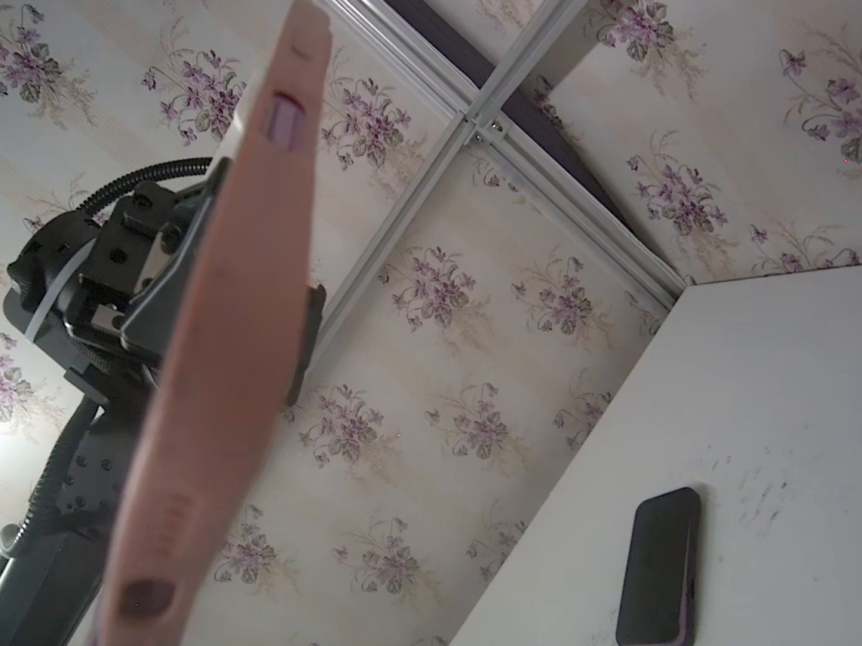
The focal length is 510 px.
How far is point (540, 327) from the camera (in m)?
0.77
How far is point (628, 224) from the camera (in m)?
0.75
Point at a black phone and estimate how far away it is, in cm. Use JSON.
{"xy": [658, 588], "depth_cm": 46.6}
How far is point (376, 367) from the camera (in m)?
0.74
